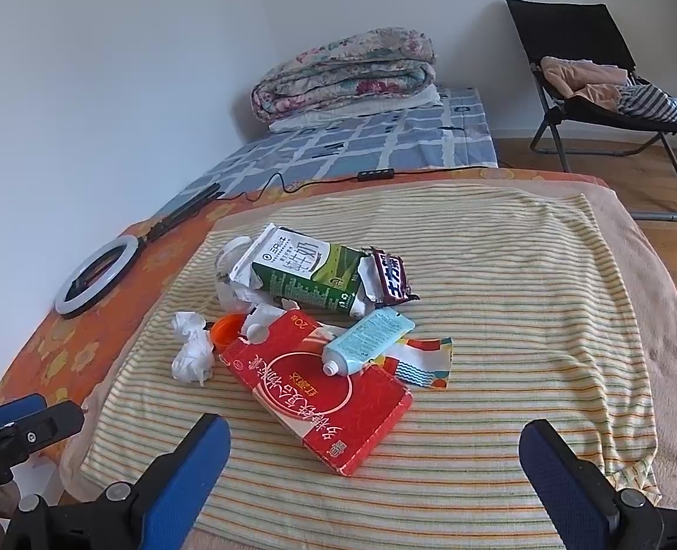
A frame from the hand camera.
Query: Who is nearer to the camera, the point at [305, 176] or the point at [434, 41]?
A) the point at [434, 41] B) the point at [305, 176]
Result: B
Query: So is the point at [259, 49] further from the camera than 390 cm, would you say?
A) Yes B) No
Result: B
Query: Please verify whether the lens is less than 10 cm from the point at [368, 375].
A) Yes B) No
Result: B
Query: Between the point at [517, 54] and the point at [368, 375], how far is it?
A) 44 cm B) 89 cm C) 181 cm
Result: C
